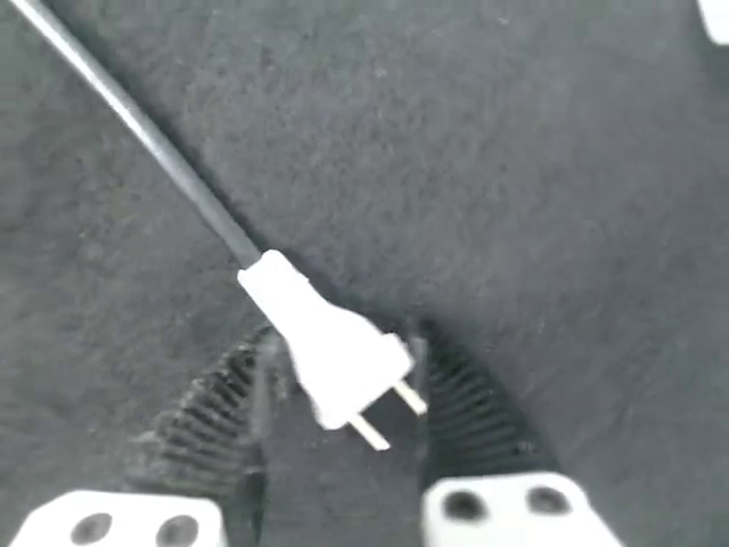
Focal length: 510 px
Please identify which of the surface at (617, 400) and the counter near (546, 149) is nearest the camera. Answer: The counter near (546, 149)
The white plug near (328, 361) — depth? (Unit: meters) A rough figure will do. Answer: 0.12 m
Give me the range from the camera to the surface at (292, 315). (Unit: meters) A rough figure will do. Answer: 0.12 m
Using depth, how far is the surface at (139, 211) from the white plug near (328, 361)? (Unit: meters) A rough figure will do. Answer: 0.05 m
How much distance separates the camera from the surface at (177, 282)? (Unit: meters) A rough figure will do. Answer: 0.11 m
